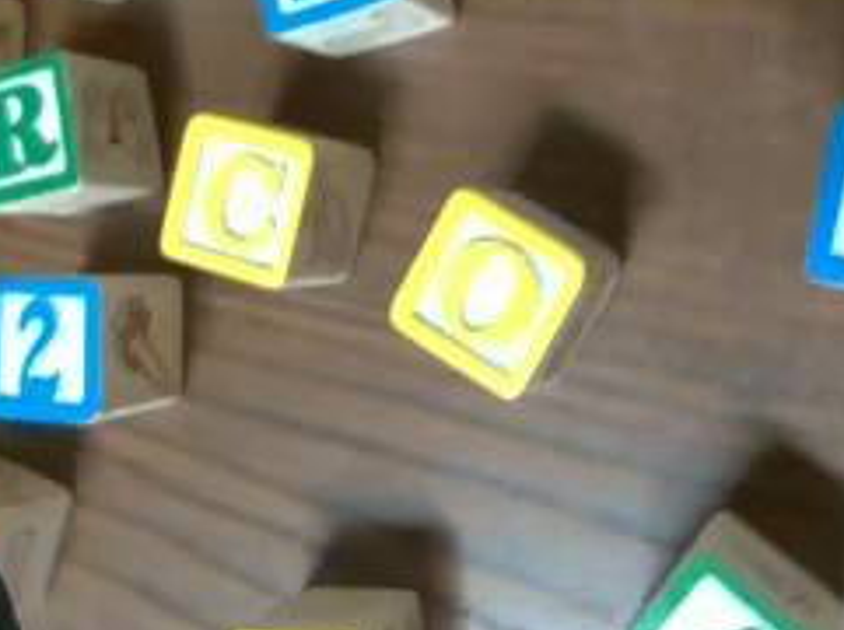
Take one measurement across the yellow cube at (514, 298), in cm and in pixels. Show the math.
Physical size ≈ 3.3 cm
Edges: (426, 242), (577, 338)
Apparent size = √((577 − 426)² + (338 − 242)²) = 179 px
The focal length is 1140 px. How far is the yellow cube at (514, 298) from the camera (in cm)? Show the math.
Depth = focal length × physical size ÷ apparent size = 1140 × 3.3 ÷ 179 = 21.0 cm
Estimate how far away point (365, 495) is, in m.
0.25
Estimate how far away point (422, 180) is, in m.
0.25
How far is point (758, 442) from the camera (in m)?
0.23
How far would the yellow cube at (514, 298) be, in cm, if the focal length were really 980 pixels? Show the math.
Depth = focal length × physical size ÷ apparent size = 980 × 3.3 ÷ 179 = 18.1 cm
